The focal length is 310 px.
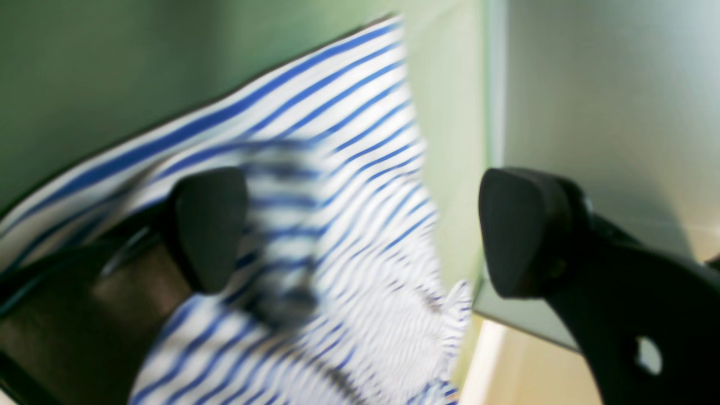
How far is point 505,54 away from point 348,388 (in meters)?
0.646

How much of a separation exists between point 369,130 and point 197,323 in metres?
0.193

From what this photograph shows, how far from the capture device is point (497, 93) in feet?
2.037

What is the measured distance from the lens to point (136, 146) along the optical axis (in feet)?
0.439

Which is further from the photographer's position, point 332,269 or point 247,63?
point 332,269

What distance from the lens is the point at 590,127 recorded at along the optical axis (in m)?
0.621

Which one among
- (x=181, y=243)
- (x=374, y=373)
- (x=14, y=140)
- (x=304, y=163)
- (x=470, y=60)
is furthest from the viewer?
(x=470, y=60)

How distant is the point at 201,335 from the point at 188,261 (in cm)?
12.8

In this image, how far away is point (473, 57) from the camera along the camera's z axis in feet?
1.543

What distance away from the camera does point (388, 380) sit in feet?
1.248

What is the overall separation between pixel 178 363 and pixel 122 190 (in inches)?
3.76

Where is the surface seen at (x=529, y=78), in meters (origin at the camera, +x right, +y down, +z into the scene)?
(0.333, -0.259, 0.618)

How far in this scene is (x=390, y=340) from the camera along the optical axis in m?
0.370

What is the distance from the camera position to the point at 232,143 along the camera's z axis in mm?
171

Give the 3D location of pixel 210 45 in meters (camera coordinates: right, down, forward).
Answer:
(-0.079, -0.081, 0.154)

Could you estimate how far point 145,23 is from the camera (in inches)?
5.17

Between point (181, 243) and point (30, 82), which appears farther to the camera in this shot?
point (30, 82)

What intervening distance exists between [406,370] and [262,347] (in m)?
0.283

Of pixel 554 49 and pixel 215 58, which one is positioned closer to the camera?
pixel 215 58

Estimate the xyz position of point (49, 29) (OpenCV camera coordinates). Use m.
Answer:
(-0.115, -0.064, 0.108)

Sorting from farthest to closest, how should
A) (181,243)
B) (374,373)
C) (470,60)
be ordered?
(470,60), (374,373), (181,243)

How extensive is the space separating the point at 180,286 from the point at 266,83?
14.4 centimetres

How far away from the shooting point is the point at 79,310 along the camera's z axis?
0.160 feet
